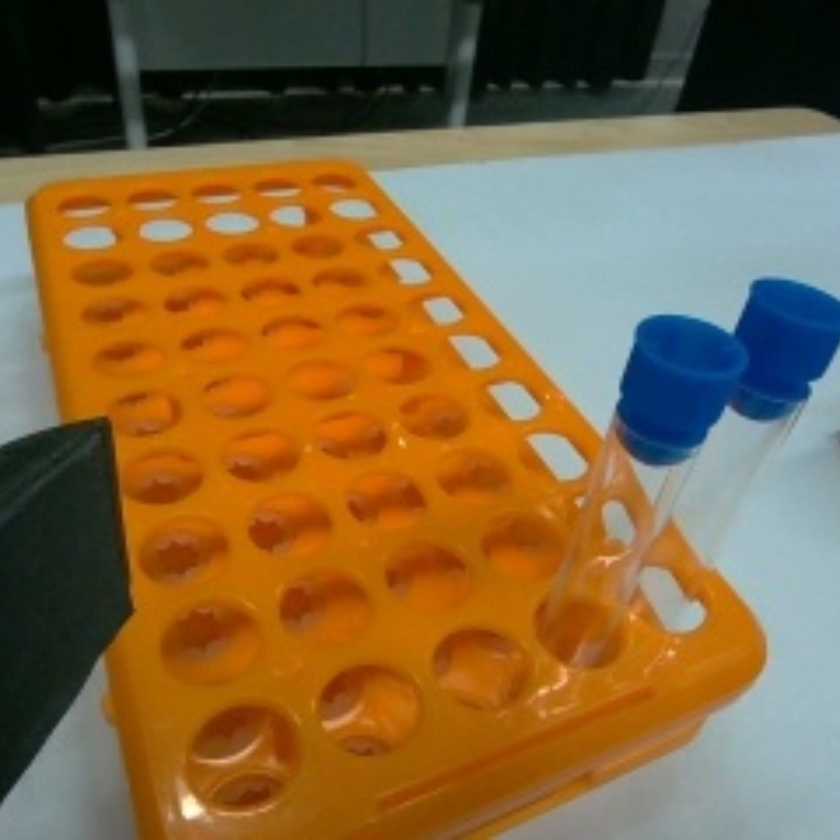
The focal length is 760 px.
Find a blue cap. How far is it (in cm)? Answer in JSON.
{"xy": [687, 358], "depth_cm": 11.3}
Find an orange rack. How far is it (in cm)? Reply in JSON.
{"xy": [355, 442], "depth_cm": 19.0}
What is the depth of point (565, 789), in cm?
15.9
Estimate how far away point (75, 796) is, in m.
0.163
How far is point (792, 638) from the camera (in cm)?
21.6
